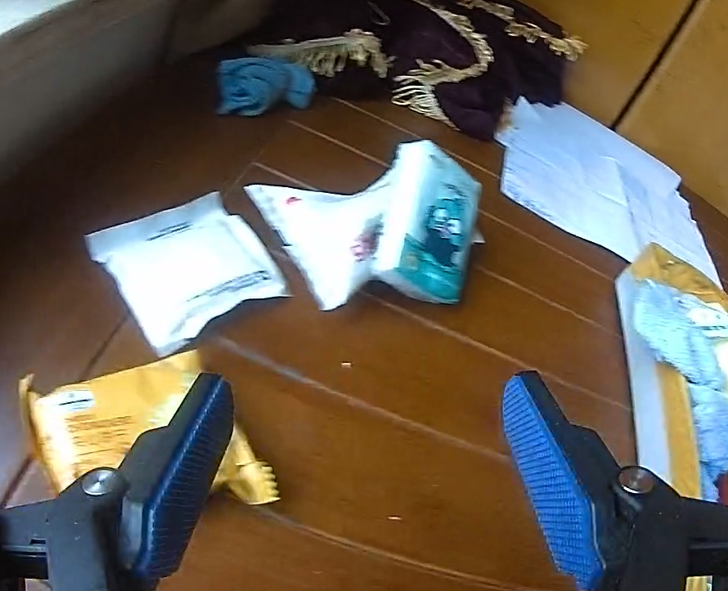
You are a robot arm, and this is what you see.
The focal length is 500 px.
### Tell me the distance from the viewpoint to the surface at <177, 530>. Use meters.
Around 0.077 m.

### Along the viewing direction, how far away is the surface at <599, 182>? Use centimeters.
Somewhere near 48.3 cm.

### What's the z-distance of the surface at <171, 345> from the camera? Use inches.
The surface at <171, 345> sits about 7.9 in away.

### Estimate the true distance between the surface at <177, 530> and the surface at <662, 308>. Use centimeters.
Somewhere around 28.1 cm.

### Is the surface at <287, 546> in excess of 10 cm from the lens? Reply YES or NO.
YES

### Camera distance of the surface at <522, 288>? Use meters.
0.322 m.

